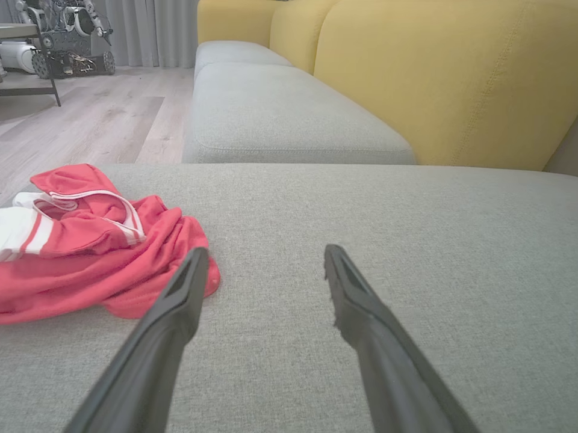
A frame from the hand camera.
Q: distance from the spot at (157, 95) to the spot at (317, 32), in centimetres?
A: 136.2 centimetres
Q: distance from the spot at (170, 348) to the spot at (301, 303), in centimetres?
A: 18.6 centimetres
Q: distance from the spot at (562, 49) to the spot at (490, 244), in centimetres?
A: 55.3 centimetres
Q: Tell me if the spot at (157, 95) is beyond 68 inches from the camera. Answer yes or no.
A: yes
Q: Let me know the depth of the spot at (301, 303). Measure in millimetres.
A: 245 millimetres
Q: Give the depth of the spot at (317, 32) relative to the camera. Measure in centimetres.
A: 154.7 centimetres
